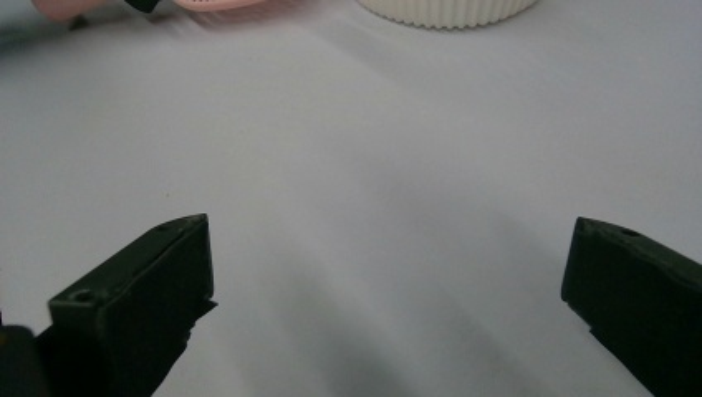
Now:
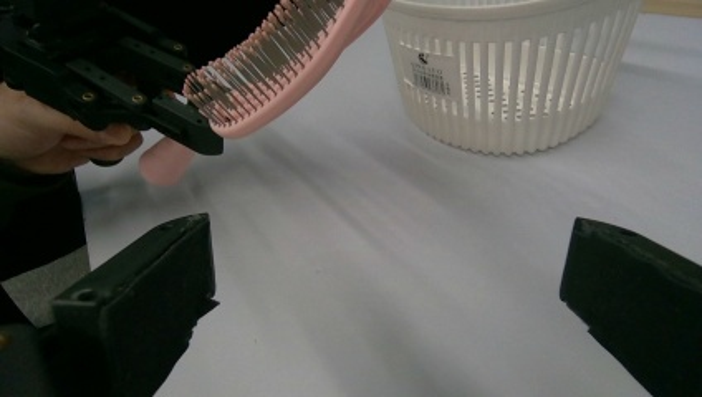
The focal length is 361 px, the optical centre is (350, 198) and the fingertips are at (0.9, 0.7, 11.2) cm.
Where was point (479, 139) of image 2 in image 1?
[423, 10]
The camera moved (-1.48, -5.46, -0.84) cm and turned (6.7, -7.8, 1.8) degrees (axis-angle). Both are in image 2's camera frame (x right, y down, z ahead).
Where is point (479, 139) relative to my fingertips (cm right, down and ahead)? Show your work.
In image 1: (423, 10)
Lens distortion: small
With the camera's turn undone = (423, 10) rotated by (-6.7, 7.8, -1.8) degrees = (465, 52)
Parallax in y = 52 - 139 = -87 px
Pixels from centre = 52 - 198 = -146 px
Depth = (focal length · move down - pixels from centre · move ahead) / parallax = (361 · (-5.46) - (-146) · (-0.84)) / (-87) = (-1971.06 - 122.64) / (-87) = -2093.7 / (-87) = 24.1 cm
Right of the camera = (x - centre x) · depth / focal length = (479 - 350) · 24.1 / 361 = 8.6 cm
Down from the camera = (y - centre y) · depth / focal length = (139 - 198) · 24.1 / 361 = -3.9 cm
From the fingertips = (right, down, depth) - fingertips = (8.6, -3.9, 24.1) - (0.9, 0.7, 11.2) = (7.7, -4.6, 12.9) cm
Between the fingers? no
